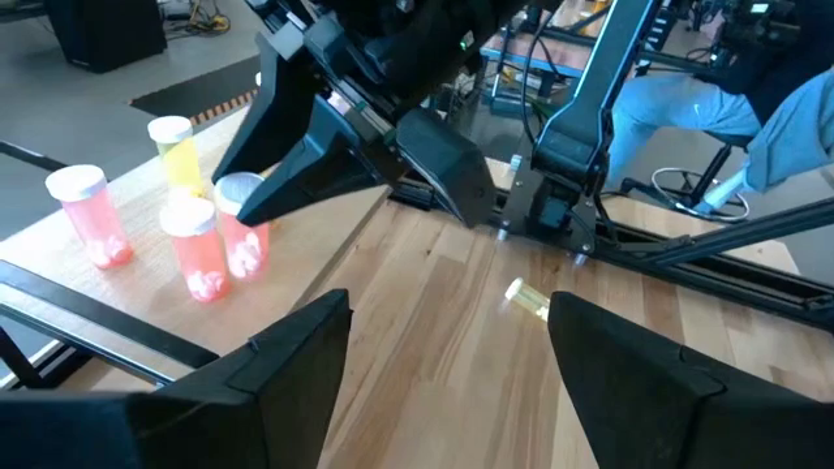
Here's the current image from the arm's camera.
<question>Is the list [the orange-pink medicine bottle at pixel 76,183, the pink bottle at pixel 244,240] already sorted by image x from smallest to largest, with x growing rightward?</question>
<answer>yes</answer>
<question>If the picture were reflected across its vertical centre line, is the pink bottle at pixel 244,240 then to the left or right of the orange-pink medicine bottle at pixel 76,183?</question>
<answer>left</answer>
